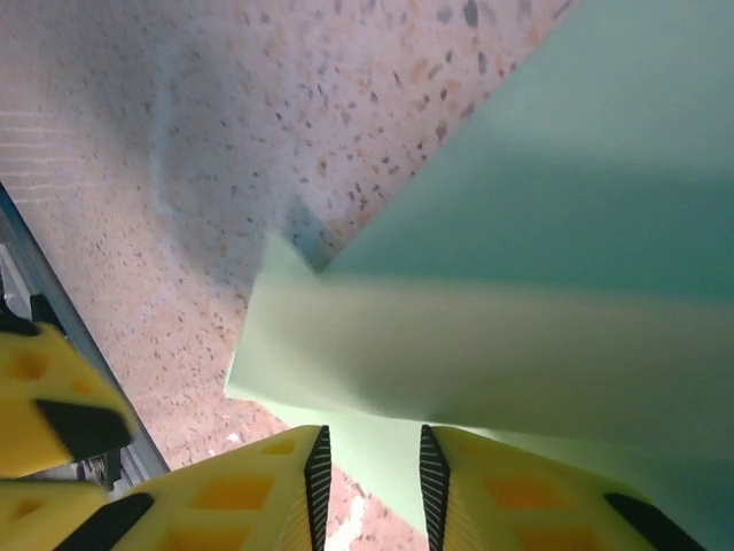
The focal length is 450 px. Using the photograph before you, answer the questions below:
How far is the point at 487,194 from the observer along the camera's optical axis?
0.088 m

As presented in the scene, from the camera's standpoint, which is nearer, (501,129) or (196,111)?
(501,129)

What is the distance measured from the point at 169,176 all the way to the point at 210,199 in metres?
0.035

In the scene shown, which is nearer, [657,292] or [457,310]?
[657,292]

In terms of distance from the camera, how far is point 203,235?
174 mm

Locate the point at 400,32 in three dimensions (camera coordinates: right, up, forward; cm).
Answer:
(0.7, 5.2, 9.4)

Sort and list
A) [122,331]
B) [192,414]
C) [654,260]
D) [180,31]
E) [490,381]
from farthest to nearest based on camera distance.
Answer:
[122,331] → [192,414] → [180,31] → [490,381] → [654,260]

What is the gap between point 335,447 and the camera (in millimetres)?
140

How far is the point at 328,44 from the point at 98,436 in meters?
0.121

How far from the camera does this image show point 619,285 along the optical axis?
0.074m

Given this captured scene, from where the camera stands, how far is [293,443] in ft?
0.259

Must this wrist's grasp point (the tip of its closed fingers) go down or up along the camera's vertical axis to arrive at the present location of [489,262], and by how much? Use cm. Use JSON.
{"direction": "up", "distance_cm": 3.8}

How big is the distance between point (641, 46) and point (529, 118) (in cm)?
1.9

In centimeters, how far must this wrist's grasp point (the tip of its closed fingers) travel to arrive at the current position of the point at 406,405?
1.9

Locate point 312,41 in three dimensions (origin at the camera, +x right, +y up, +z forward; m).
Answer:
(-0.014, 0.060, 0.113)

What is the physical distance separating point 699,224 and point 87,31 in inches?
10.57

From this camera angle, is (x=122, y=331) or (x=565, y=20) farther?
(x=122, y=331)

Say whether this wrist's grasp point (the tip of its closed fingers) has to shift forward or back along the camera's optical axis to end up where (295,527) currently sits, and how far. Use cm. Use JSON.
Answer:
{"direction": "back", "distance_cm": 3.3}

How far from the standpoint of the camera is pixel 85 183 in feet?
0.887

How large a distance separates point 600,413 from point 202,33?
15.9 centimetres

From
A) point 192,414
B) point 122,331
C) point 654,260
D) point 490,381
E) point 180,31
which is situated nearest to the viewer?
point 654,260

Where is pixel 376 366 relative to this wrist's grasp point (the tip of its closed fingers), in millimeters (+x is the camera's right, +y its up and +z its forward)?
(1, 13, 21)

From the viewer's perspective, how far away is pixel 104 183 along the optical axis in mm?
245

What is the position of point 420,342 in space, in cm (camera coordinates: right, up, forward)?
(1.2, -1.4, 10.3)

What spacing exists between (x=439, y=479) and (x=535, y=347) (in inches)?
1.18

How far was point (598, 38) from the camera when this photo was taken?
2.74 inches

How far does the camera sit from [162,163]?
0.188 metres
